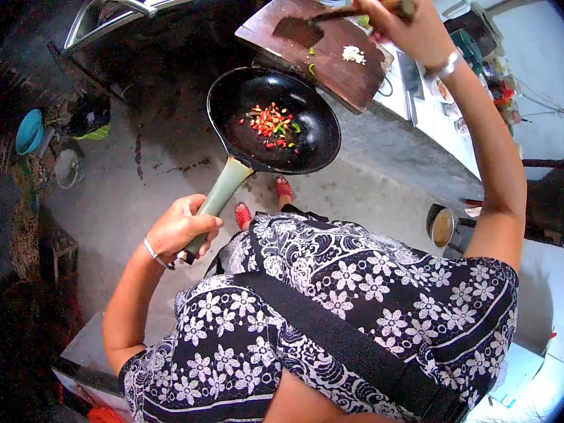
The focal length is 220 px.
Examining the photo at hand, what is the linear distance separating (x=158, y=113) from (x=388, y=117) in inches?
51.39

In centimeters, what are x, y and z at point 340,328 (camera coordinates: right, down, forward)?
(4.7, 9.4, 15.2)

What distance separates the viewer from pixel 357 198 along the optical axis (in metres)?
1.450

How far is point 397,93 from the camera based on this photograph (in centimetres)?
55.3

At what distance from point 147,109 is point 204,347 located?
1514 millimetres

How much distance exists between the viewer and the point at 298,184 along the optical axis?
1381 millimetres

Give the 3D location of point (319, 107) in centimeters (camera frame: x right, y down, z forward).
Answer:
(10.2, -28.6, 54.3)

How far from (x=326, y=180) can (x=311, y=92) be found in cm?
87.9

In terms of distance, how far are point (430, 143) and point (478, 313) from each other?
73.1cm

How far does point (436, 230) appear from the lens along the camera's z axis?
1494 millimetres

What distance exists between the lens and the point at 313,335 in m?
0.150

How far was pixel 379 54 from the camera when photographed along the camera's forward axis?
489 mm

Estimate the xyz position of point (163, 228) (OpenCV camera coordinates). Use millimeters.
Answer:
(-147, 22, 240)

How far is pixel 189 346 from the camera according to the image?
15.1 cm

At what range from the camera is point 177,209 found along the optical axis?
0.867 ft

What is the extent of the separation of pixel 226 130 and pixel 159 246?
0.362 m

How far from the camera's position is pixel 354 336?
0.470 feet

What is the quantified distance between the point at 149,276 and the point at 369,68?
69.3 cm
